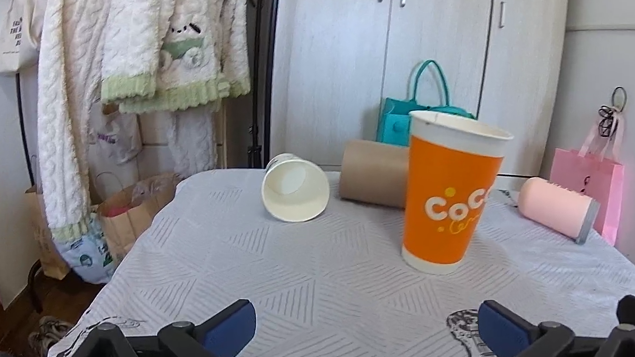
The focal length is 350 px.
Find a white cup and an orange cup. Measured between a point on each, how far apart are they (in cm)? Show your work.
White cup: at (295, 189), depth ≈ 36.1 cm
Orange cup: at (455, 154), depth ≈ 25.1 cm
Gap across the image ≈ 14.2 cm
Depth gap = 36.1 − 25.1 = 11.0 cm
Distance = √(gap across the image² + depth gap²) = √(14.2² + 11.0²) = 18.0 cm
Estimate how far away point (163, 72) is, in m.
0.593
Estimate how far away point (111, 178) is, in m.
1.098
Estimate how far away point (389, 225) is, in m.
0.381
